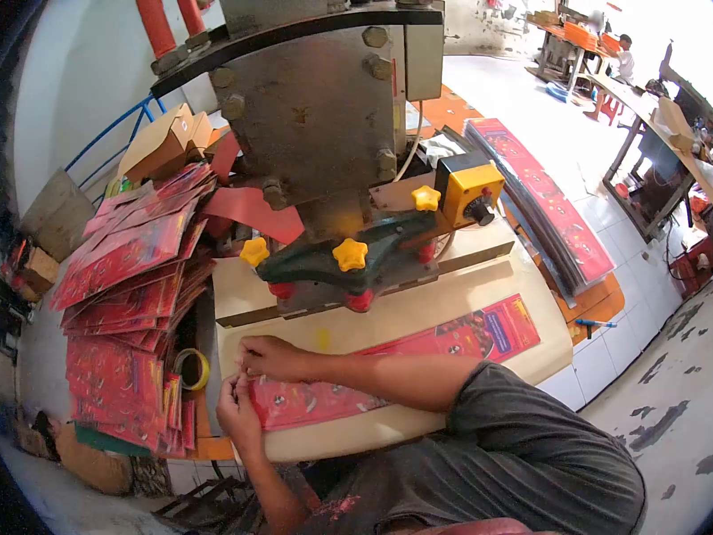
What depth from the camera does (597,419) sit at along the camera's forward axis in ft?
2.346

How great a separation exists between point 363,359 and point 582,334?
1.497ft

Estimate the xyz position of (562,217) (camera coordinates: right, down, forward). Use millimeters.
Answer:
(461, -110, 479)

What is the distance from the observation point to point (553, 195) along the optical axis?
1.678 feet

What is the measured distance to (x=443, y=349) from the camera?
0.449 meters

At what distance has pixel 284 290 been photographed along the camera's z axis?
39.4 centimetres

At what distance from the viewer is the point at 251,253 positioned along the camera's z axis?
0.312 m

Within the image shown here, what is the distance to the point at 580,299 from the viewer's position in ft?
1.451

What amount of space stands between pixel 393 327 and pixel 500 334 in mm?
199

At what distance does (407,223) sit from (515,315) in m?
0.290

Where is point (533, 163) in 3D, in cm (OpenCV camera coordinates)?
(45.9, -27.0, 56.8)

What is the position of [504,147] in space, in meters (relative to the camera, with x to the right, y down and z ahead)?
(0.393, -0.322, 0.607)

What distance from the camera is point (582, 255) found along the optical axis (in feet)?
1.397

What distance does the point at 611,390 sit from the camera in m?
0.885

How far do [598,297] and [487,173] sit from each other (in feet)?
1.435

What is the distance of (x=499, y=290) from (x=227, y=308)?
1.821 feet

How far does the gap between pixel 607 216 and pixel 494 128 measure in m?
1.903

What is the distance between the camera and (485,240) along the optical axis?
1.753 ft
